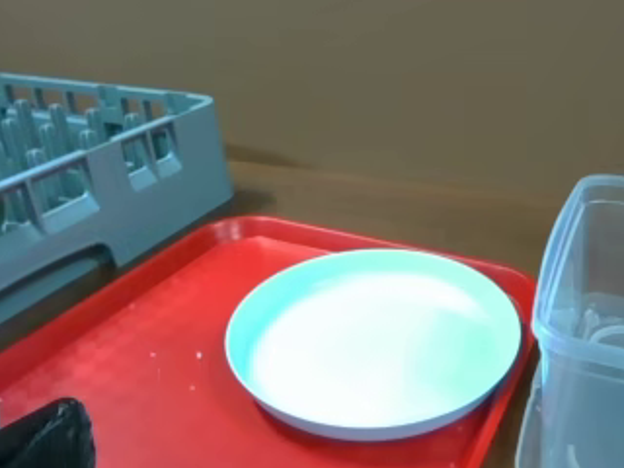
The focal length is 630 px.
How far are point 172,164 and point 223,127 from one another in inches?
6.85

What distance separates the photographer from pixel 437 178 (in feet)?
2.101

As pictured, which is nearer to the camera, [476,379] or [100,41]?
[476,379]

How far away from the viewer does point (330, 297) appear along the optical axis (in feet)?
1.537

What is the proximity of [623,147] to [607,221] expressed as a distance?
0.195 m

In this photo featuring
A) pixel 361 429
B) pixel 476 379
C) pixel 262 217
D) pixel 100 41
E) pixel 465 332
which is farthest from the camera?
pixel 100 41

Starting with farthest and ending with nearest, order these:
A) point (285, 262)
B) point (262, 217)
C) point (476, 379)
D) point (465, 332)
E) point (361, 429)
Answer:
point (262, 217) > point (285, 262) > point (465, 332) > point (476, 379) > point (361, 429)

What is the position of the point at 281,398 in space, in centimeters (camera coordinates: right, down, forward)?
(-1.6, 9.6, 38.1)

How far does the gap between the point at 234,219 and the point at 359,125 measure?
0.175m

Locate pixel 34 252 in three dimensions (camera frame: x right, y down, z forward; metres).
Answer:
(-0.195, 0.012, 0.480)

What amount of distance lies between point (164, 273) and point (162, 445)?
182 mm

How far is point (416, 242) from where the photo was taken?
0.535 metres

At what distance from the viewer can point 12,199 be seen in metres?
0.466

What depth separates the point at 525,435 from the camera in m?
0.326

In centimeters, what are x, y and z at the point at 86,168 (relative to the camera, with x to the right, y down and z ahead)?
(-16.9, -5.1, 50.5)

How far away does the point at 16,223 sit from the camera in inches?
18.74

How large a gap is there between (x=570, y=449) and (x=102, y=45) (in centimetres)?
69.5

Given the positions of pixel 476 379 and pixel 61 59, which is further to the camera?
pixel 61 59

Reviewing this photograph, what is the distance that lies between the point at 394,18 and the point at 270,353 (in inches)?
13.51

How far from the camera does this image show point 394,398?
370mm

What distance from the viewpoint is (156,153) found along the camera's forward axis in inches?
22.96

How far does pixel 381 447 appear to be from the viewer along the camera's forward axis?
34.0cm
